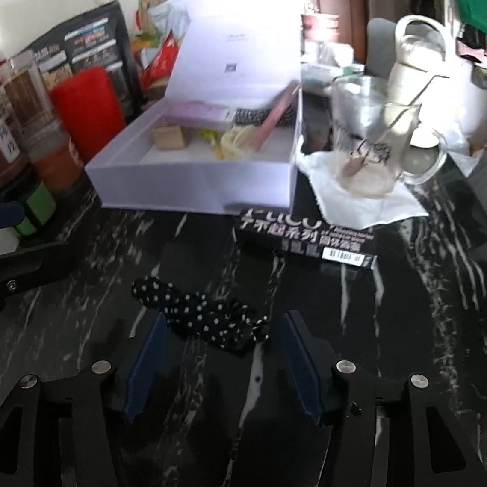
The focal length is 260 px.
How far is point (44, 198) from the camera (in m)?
0.289
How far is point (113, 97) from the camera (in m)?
0.344
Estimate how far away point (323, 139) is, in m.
0.323
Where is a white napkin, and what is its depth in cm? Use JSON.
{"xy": [341, 209], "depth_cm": 22.9}
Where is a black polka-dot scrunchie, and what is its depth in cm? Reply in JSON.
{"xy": [228, 324], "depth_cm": 15.8}
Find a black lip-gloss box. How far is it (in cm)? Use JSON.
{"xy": [275, 230], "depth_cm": 20.4}
